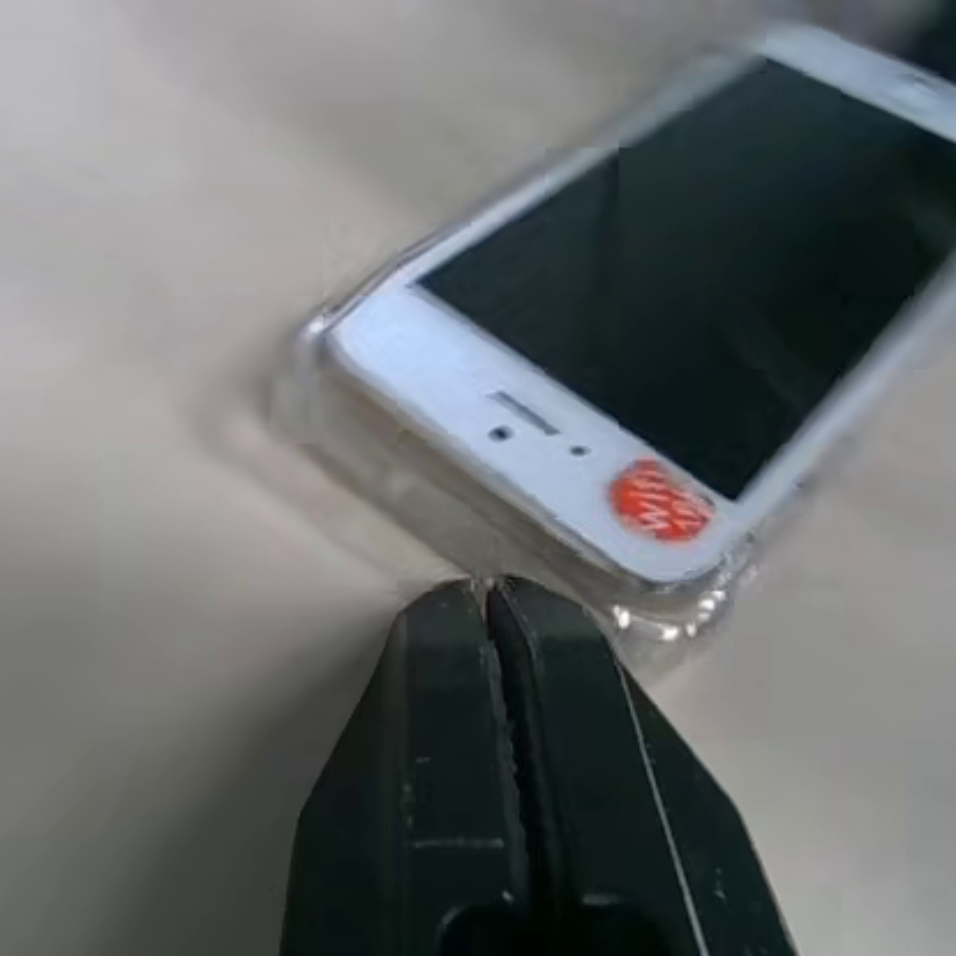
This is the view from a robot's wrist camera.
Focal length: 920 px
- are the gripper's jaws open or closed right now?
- pretty much closed
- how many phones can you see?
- there is one phone.
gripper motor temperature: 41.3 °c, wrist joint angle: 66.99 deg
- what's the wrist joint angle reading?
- 66.99 degrees
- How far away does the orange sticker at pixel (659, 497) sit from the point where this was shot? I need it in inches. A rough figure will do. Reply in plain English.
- Its depth is about 4 inches.
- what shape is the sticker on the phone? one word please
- round
